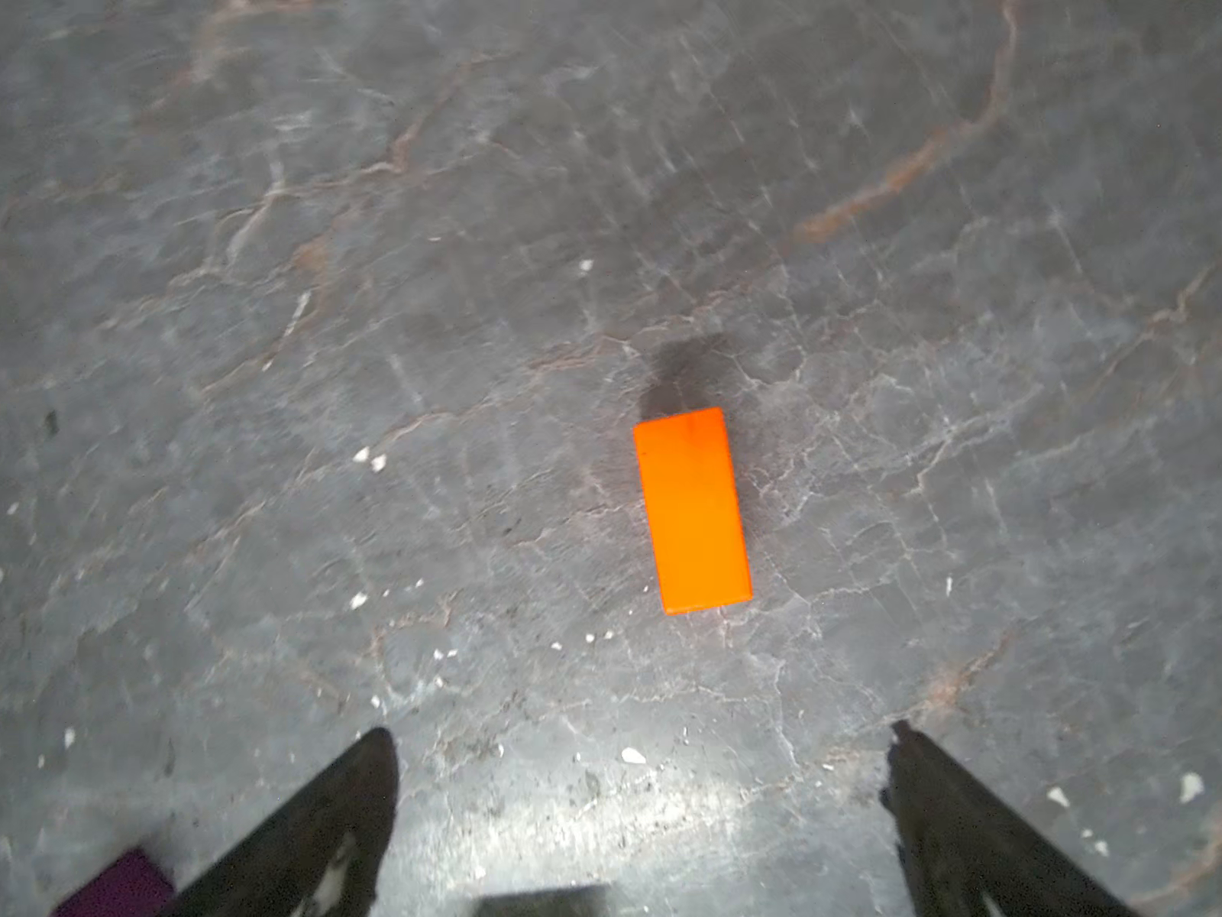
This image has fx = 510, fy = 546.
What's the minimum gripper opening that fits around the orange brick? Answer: 30 mm
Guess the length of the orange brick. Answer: 59 mm
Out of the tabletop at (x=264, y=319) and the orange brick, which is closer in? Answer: the orange brick
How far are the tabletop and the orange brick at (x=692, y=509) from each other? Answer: 179 mm
